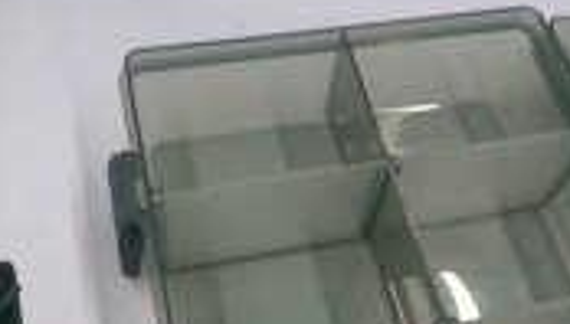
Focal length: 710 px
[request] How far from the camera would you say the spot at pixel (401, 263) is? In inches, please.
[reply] 8
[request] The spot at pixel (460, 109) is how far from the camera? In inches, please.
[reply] 10
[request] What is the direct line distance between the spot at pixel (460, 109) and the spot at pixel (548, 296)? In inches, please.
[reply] 3
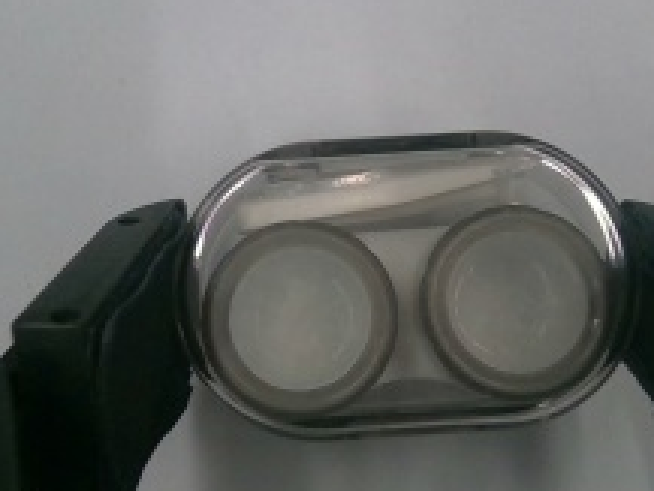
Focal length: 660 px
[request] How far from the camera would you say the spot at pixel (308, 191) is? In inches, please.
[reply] 3
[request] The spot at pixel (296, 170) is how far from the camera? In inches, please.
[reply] 3
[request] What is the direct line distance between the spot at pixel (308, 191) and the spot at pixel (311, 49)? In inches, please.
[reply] 2
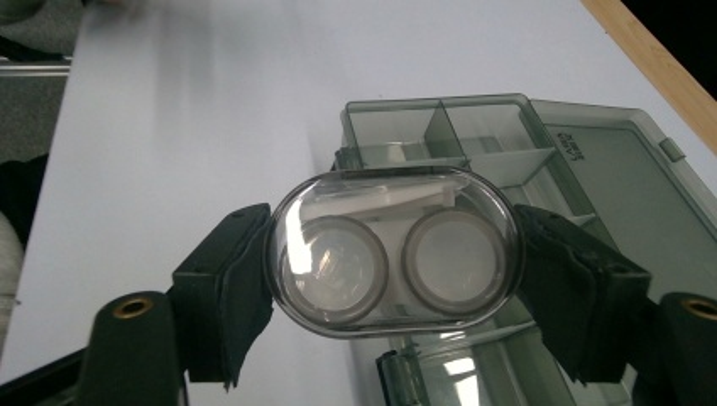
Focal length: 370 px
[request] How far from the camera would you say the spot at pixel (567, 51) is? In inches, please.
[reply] 14
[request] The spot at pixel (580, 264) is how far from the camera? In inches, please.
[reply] 3
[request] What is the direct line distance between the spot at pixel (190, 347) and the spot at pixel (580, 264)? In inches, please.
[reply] 3
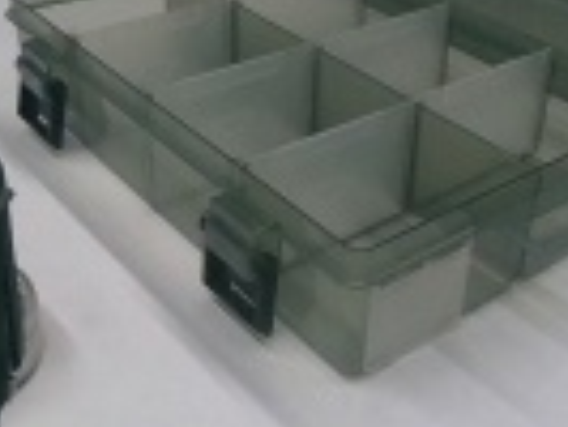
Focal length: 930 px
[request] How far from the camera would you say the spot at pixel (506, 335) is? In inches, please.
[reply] 10
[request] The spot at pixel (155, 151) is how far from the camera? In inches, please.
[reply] 11
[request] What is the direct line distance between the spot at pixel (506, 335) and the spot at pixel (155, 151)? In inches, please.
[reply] 4
